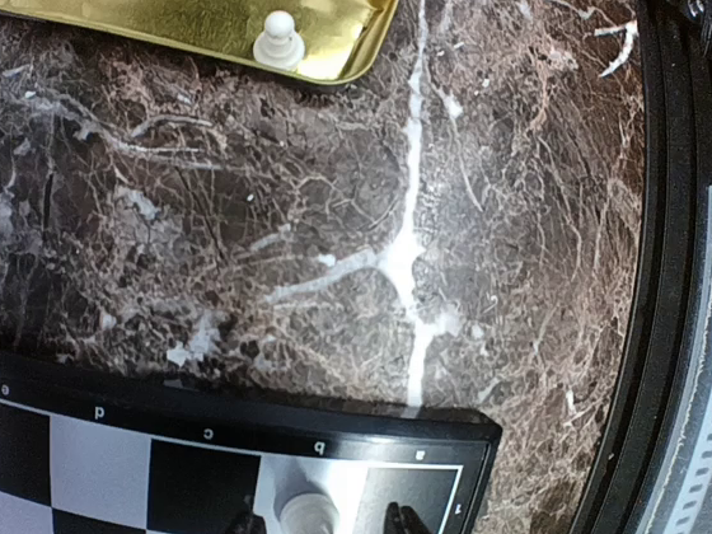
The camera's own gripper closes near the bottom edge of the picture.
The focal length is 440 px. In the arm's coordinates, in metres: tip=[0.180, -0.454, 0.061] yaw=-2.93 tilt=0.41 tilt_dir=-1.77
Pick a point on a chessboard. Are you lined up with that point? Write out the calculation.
Chessboard: at (51, 501)
Where the gripper would land: (309, 478)
Gap right in the picture ~ -0.082 m
Gap up in the picture ~ -0.008 m
Picture right, in the arm's axes = (cos(yaw), sin(yaw)) = (cos(-2.93), sin(-2.93)) = (-0.978, -0.210)
Picture up, in the arm's axes = (-sin(yaw), cos(yaw)) = (0.210, -0.978)
Move = gap right * picture right + gap up * picture up = -0.082 * (-0.978, -0.210) + (-0.008) * (0.210, -0.978) = (0.079, 0.025) m
Target = tip + move = (0.180, -0.454) + (0.079, 0.025) = (0.259, -0.429) m
Distance to move = sqrt(0.079**2 + 0.025**2) = 0.083 m
Lined up (within 0.02 m)? 0.083 >= 0.02, so no
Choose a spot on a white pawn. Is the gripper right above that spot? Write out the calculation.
White pawn: at (280, 46)
Where the gripper would land: (309, 478)
Gap right in the picture ~ -0.006 m
Gap up in the picture ~ 0.128 m
Picture right, in the arm's axes = (cos(yaw), sin(yaw)) = (cos(-2.93), sin(-2.93)) = (-0.978, -0.210)
Picture up, in the arm's axes = (-sin(yaw), cos(yaw)) = (0.210, -0.978)
Move = gap right * picture right + gap up * picture up = -0.006 * (-0.978, -0.210) + 0.128 * (0.210, -0.978) = (0.033, -0.124) m
Target = tip + move = (0.180, -0.454) + (0.033, -0.124) = (0.213, -0.578) m
Distance to move = sqrt(0.033**2 + (-0.124)**2) = 0.128 m
Lined up (within 0.02 m)? 0.128 >= 0.02, so no
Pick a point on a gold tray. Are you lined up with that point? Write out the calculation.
Gold tray: at (342, 24)
Where the gripper would land: (309, 478)
Gap right in the picture ~ 0.015 m
Gap up in the picture ~ 0.143 m
Picture right, in the arm's axes = (cos(yaw), sin(yaw)) = (cos(-2.93), sin(-2.93)) = (-0.978, -0.210)
Picture up, in the arm's axes = (-sin(yaw), cos(yaw)) = (0.210, -0.978)
Move = gap right * picture right + gap up * picture up = 0.015 * (-0.978, -0.210) + 0.143 * (0.210, -0.978) = (0.015, -0.143) m
Target = tip + move = (0.180, -0.454) + (0.015, -0.143) = (0.195, -0.597) m
Distance to move = sqrt(0.015**2 + (-0.143)**2) = 0.144 m
Lined up (within 0.02 m)? 0.144 >= 0.02, so no
